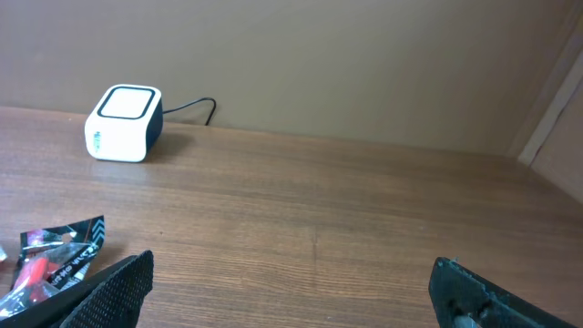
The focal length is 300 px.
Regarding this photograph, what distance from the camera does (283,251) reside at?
0.336m

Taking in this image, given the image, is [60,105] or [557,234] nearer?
[557,234]

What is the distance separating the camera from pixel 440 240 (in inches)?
15.16

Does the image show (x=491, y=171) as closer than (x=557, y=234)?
No

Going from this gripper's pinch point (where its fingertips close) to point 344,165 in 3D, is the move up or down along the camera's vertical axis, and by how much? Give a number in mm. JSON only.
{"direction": "up", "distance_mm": 30}

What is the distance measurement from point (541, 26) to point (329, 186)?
1.618 feet

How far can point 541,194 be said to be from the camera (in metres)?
0.526

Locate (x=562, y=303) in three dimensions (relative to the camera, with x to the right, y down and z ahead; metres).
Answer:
(0.295, 0.152, 0.317)

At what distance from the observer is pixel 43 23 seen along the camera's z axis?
0.526m

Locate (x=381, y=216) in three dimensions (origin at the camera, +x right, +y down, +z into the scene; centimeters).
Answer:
(13.0, 7.5, 41.5)

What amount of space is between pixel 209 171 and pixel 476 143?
569 millimetres

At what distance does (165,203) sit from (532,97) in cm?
71.5

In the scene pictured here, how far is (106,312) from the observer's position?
75 mm

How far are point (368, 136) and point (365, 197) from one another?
21.9cm

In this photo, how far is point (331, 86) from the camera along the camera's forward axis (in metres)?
0.584

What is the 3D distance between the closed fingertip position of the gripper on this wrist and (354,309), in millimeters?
222

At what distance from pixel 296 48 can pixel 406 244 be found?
387 mm

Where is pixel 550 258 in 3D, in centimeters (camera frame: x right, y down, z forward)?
(33.9, 12.4, 37.9)

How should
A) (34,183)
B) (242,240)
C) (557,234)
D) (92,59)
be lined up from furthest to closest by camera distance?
(92,59), (557,234), (34,183), (242,240)

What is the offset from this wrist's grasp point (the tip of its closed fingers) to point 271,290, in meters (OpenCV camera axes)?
(-0.016, 0.090, 0.194)

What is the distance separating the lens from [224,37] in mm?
541

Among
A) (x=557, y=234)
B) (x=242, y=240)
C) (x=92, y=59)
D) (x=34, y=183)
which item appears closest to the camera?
(x=242, y=240)

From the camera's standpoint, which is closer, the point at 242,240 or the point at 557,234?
the point at 242,240

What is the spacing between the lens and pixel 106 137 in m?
0.440

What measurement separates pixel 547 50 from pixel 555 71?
0.148 feet

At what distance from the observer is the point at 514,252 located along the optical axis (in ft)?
1.251

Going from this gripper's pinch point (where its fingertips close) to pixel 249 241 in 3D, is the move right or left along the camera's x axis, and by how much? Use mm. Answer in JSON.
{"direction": "left", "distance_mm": 46}
